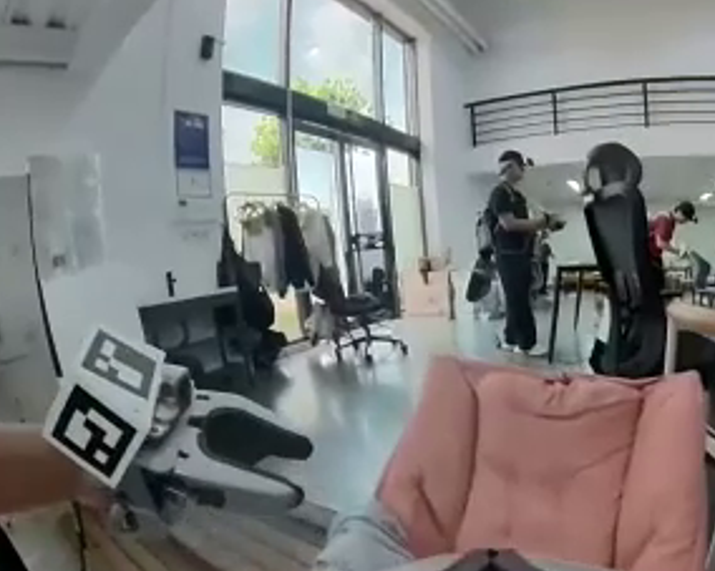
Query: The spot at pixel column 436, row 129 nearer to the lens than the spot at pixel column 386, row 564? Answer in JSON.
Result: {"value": false}
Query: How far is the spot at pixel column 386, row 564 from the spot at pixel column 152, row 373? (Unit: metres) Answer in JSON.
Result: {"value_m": 0.538}
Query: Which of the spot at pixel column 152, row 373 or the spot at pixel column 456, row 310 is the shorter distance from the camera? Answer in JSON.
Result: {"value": "spot at pixel column 152, row 373"}
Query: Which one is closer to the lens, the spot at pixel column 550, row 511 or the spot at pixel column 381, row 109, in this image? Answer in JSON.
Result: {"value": "spot at pixel column 550, row 511"}
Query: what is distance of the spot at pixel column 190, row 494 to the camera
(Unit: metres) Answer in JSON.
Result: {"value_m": 0.267}
